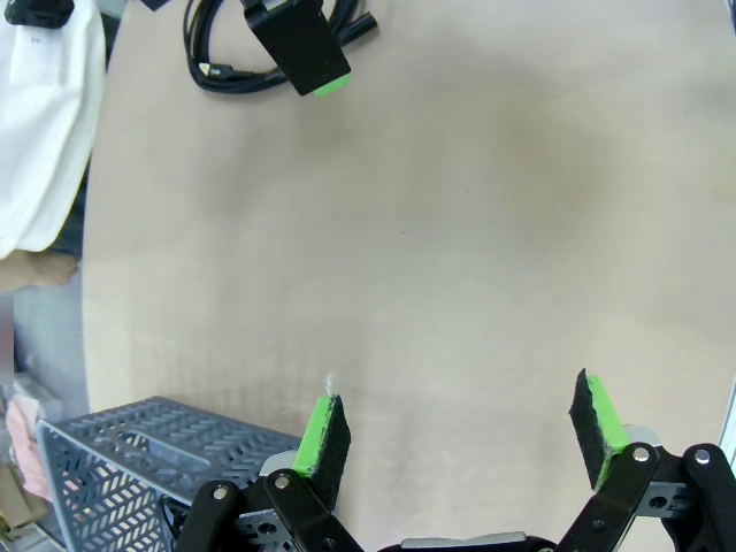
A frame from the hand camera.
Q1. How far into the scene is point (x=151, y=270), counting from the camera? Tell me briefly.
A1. Point (x=151, y=270) sits about 34.3 cm away.

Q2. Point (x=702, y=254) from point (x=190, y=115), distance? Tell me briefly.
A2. Roughly 41.2 cm in a straight line.

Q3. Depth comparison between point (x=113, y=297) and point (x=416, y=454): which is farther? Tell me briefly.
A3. point (x=113, y=297)

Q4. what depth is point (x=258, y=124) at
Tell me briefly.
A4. Approximately 30.2 cm.

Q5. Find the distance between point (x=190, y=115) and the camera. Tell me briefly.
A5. Its depth is about 32.2 cm.

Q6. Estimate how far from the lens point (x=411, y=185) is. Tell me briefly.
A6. The camera is 27.0 cm from point (x=411, y=185).

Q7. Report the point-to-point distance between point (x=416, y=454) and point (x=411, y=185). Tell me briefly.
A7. It comes to 18.7 cm.

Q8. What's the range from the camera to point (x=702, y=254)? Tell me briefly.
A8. The camera is 21.3 cm from point (x=702, y=254).

